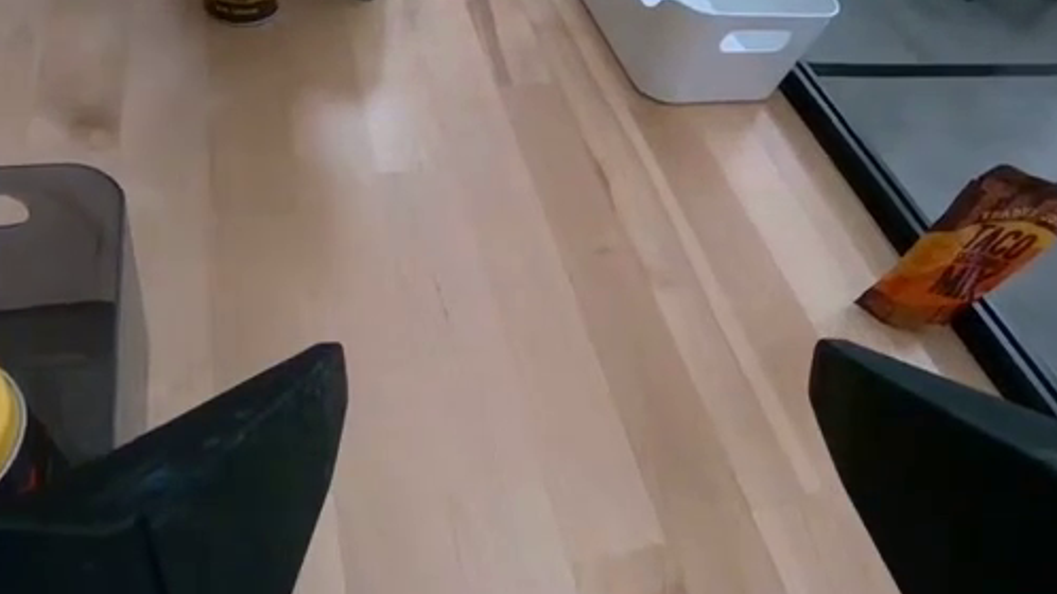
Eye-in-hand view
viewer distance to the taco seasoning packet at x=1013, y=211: 0.350 m
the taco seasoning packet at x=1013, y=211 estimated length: 0.118 m
